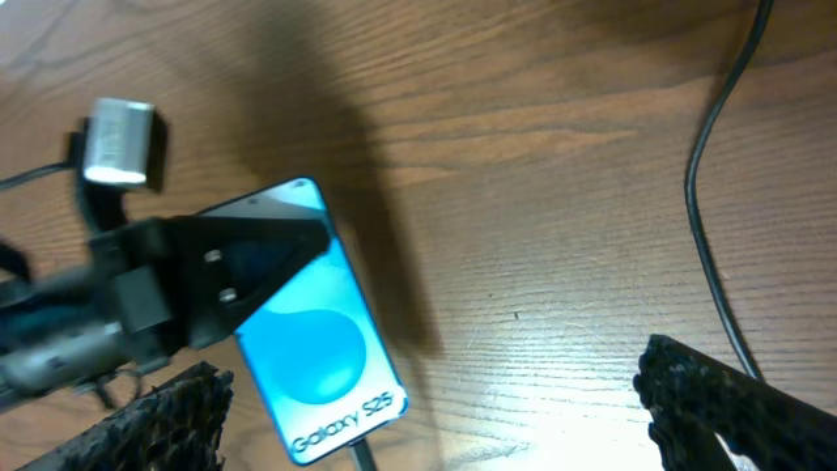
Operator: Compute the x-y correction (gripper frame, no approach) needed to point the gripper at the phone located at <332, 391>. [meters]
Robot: left by 0.048 m, then down by 0.116 m
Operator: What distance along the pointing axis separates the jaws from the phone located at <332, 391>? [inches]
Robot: 4.5 in
